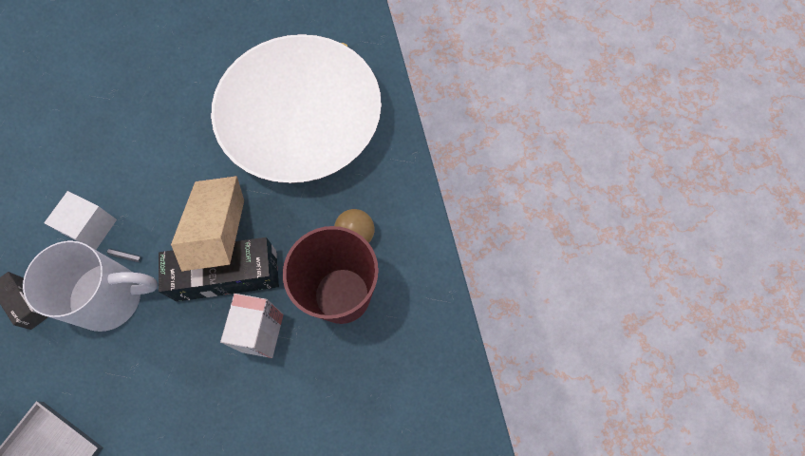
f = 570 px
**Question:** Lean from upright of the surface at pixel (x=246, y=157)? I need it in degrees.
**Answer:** About 37 degrees

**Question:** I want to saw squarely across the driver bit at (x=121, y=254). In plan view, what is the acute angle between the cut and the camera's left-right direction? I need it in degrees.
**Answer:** About 75 degrees

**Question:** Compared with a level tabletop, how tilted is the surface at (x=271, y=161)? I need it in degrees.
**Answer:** About 35 degrees

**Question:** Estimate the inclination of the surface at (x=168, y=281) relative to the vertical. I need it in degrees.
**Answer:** About 90 degrees

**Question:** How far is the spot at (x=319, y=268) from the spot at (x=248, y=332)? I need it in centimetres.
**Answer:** About 10.1 centimeters

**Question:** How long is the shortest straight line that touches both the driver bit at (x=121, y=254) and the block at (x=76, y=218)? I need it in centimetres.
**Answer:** About 1.5 centimeters

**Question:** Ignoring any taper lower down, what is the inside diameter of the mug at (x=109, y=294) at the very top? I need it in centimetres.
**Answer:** About 7.0 centimeters

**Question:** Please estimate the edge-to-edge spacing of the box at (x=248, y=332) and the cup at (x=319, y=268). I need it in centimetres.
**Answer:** About 2.4 centimeters

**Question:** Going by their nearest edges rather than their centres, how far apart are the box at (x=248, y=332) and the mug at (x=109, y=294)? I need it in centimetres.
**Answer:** About 9.0 centimeters

